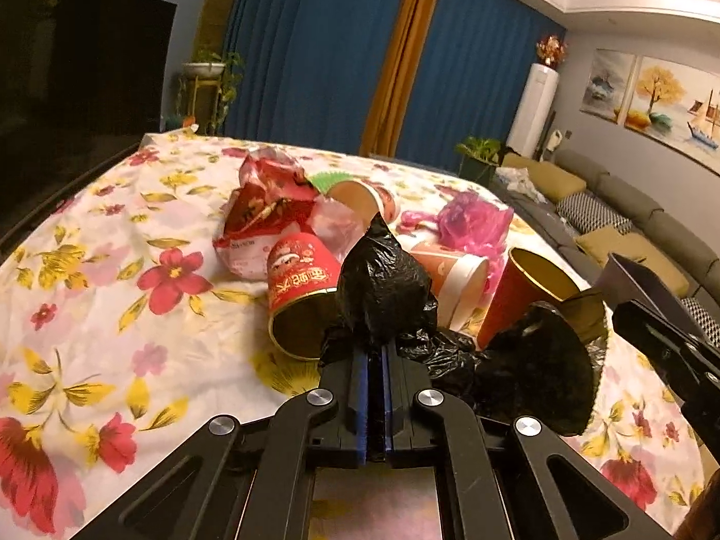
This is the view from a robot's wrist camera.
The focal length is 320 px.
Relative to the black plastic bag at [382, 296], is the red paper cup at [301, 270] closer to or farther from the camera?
Farther
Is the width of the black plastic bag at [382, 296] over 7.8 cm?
No
